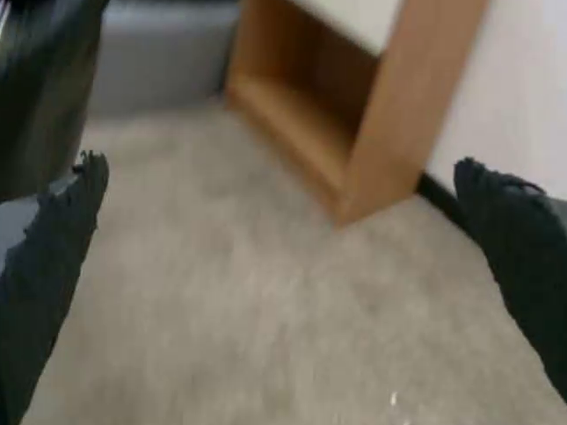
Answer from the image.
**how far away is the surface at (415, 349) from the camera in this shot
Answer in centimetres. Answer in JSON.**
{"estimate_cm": 72.0}

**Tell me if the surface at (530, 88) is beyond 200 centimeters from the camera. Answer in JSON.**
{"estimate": false}

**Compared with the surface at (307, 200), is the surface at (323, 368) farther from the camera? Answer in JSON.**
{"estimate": false}

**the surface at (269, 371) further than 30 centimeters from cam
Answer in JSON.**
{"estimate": true}

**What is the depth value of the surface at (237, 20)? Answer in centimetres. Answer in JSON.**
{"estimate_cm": 98.9}

